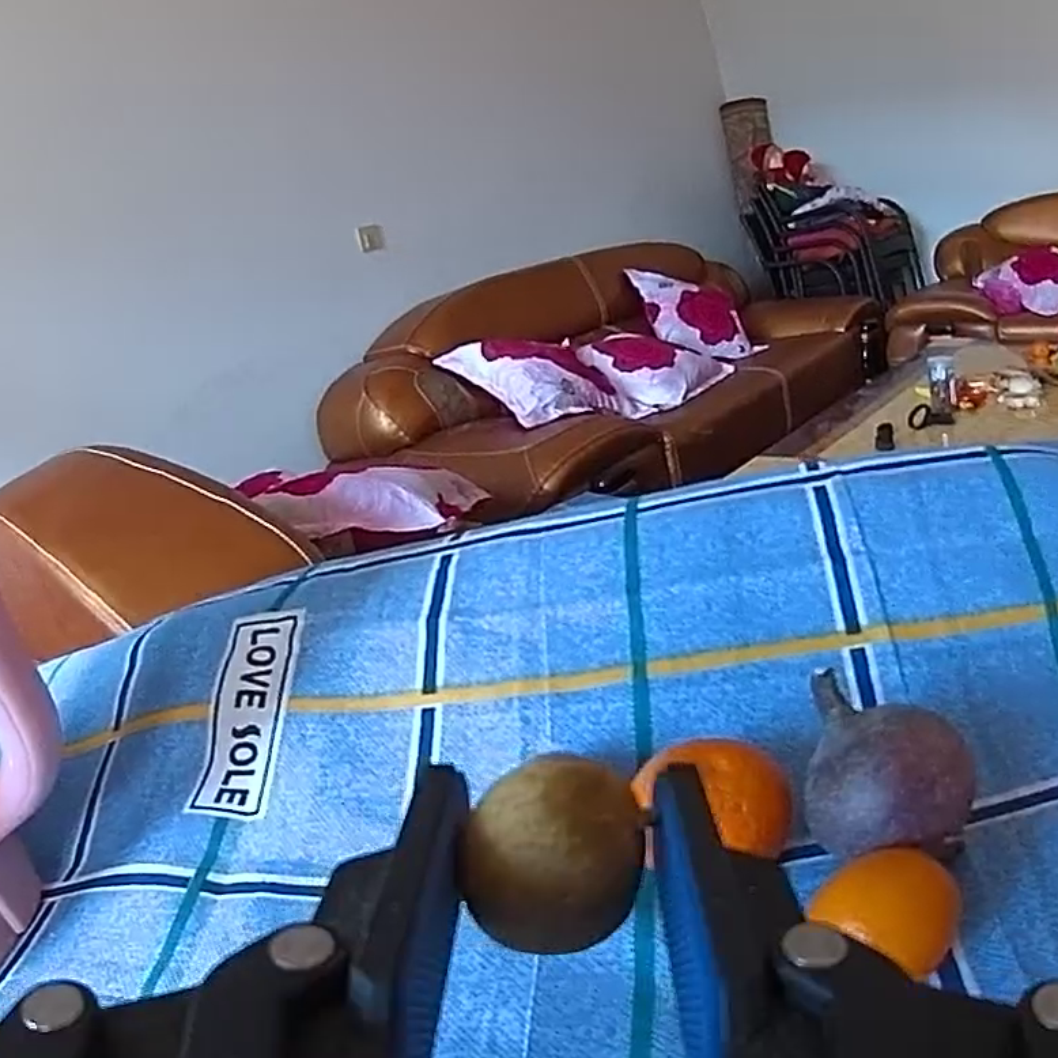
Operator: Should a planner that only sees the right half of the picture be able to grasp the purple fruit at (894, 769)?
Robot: Yes
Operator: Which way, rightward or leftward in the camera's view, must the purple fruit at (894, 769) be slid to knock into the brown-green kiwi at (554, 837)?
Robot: Leftward
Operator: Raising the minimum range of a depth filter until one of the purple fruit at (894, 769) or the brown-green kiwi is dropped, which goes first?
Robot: The brown-green kiwi
